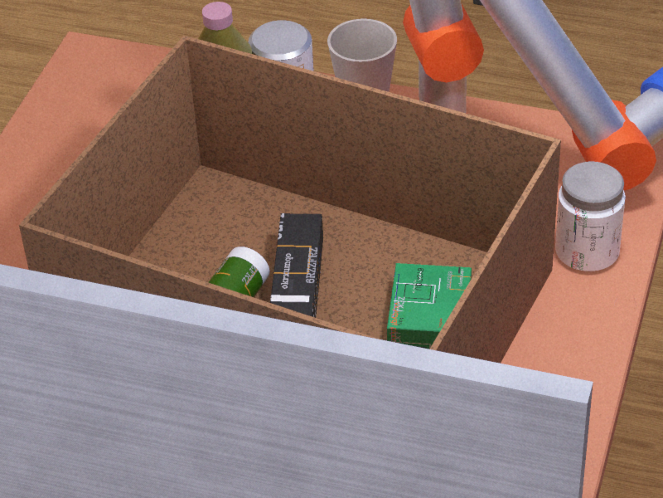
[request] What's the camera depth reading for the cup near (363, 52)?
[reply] 6.4 feet
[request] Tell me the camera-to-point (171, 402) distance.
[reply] 4.3 feet
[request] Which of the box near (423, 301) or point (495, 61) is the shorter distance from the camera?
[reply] The box near (423, 301)
